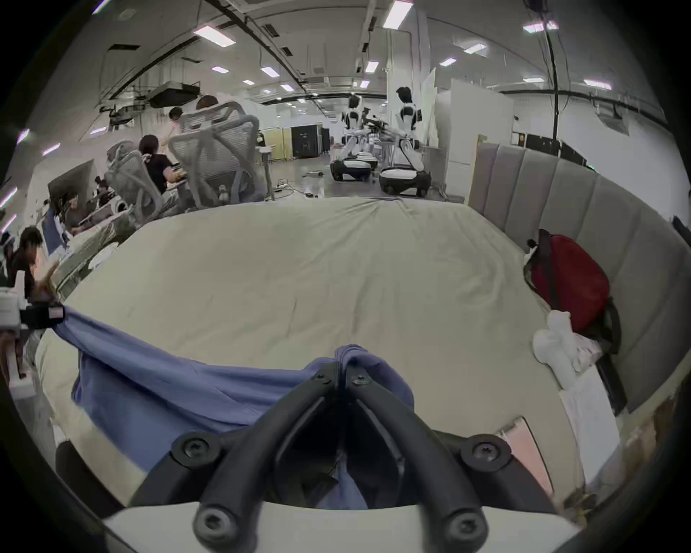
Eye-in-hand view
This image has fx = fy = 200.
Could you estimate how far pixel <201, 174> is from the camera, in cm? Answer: 87.6 centimeters
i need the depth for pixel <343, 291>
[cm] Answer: 40.4 centimeters
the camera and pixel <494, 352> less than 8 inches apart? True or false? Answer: false
